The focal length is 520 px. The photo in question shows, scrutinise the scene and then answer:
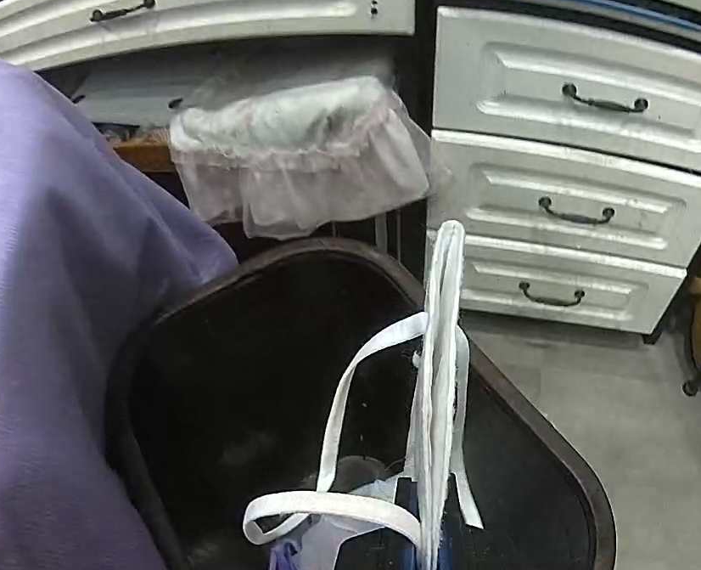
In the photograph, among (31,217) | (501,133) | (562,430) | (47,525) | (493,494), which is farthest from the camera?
(562,430)

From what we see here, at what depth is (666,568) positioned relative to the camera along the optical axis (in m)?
0.61

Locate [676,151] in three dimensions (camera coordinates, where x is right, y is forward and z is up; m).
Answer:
(0.423, 0.581, 0.194)

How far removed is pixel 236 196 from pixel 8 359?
2.231ft

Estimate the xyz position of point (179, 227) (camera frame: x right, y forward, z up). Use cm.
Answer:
(-16.1, 47.2, 5.7)

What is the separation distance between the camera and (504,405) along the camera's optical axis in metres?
0.27

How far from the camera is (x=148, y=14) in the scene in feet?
2.01

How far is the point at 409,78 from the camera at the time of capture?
0.64m

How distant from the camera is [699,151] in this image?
0.57m

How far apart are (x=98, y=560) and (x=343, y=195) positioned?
0.64m

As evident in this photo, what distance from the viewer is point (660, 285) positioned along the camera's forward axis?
2.441 feet

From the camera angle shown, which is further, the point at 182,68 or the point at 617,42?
the point at 182,68

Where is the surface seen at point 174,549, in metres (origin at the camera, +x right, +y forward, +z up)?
(-0.094, 0.229, -0.128)

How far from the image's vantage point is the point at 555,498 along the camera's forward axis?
0.25 m

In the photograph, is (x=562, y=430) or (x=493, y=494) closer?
(x=493, y=494)

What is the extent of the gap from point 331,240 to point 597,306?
2.070 ft

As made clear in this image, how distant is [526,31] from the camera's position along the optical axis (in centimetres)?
53.3

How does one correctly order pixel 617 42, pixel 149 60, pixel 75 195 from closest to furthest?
pixel 75 195, pixel 617 42, pixel 149 60

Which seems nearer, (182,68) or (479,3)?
(479,3)

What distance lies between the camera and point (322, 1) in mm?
568

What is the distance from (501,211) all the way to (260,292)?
0.47m

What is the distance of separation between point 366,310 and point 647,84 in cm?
47.0

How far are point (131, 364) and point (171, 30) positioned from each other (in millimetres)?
522
